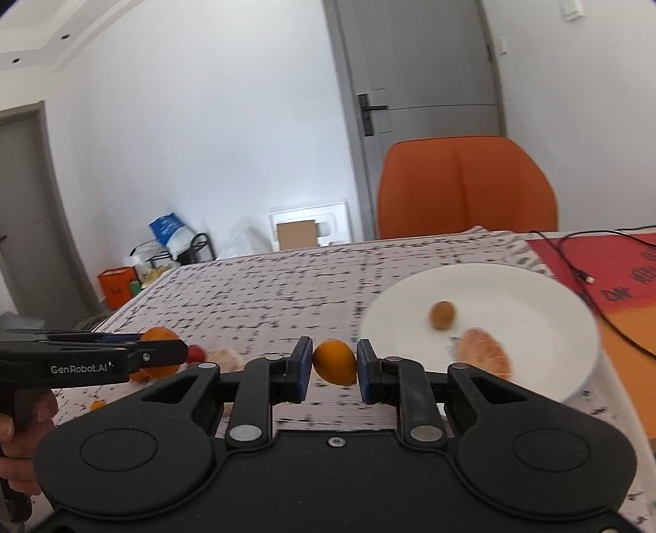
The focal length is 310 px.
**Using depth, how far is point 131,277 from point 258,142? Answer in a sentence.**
My estimate is 141 cm.

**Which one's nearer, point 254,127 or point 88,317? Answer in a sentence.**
Pretty sure it's point 254,127.

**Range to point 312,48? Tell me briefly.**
Close to 139 cm.

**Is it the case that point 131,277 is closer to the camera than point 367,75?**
No

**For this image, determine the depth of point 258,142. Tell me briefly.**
Maybe 167 cm.

